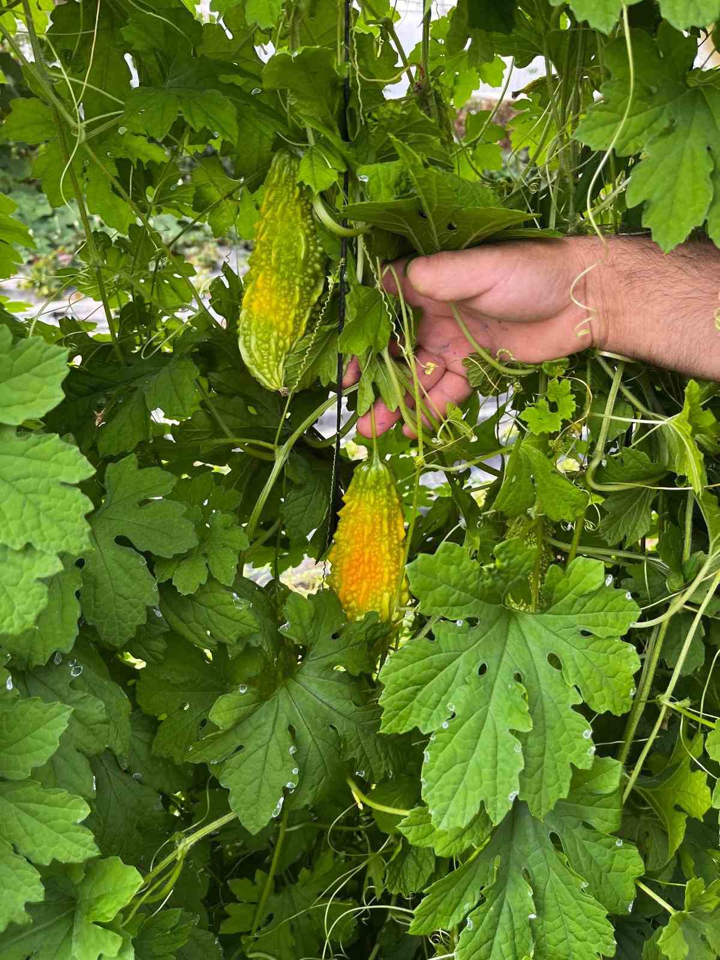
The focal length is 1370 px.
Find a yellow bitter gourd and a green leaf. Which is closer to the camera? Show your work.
Yellow bitter gourd: pixel (281, 275), depth ≈ 93.0 cm
Green leaf: pixel (507, 681), depth ≈ 84.5 cm
Depths: 84.5 < 93.0
Answer: green leaf
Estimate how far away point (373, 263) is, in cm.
93.7
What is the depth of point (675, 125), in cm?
83.3
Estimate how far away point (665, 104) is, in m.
0.831
